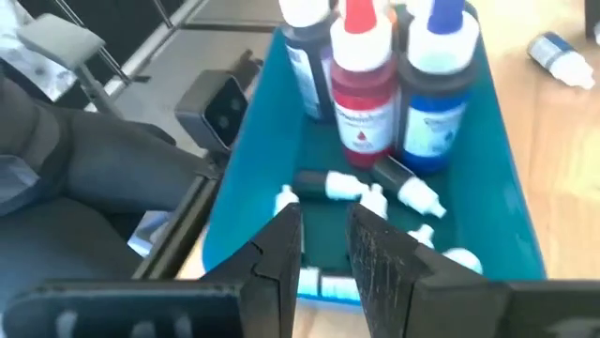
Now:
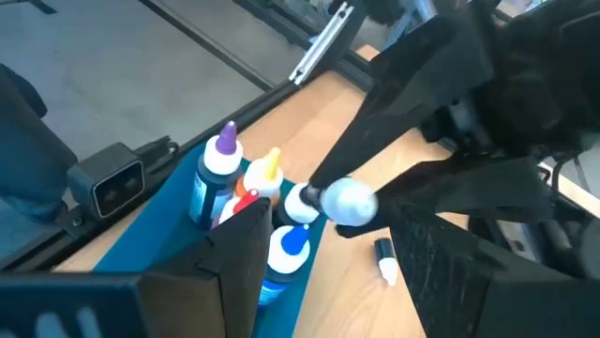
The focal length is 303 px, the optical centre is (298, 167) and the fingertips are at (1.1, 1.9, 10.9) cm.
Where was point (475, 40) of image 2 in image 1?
out of view
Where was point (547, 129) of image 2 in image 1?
out of view
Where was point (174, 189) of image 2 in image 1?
[274, 84]
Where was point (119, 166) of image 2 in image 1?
[214, 89]
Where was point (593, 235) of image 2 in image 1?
out of view
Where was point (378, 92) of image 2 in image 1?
out of view
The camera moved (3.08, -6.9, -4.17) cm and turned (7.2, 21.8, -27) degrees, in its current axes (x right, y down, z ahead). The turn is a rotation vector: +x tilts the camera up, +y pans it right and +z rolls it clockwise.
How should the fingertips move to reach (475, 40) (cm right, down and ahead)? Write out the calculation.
Same point in image 1: out of view, so can't triangulate
Estimated depth ≈ 11.3 cm
Right of the camera = (x - centre x) · depth / focal length = (475 - 298) · 11.3 / 303 = 6.6 cm
Down from the camera = (y - centre y) · depth / focal length = (40 - 167) · 11.3 / 303 = -4.7 cm
From the fingertips = (right, down, depth) - fingertips = (6.6, -4.7, 11.3) - (1.1, 1.9, 10.9) = (5.5, -6.6, 0.4) cm
Between the fingers? no
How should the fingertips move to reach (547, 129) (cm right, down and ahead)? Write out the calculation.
Same point in image 1: out of view, so can't triangulate
Estimated depth ≈ 12.2 cm
Right of the camera ≈ 10.2 cm
Down from the camera ≈ -1.6 cm
From the fingertips = (right, down, depth) - fingertips = (10.2, -1.6, 12.2) - (1.1, 1.9, 10.9) = (9.1, -3.5, 1.3) cm
Between the fingers? no
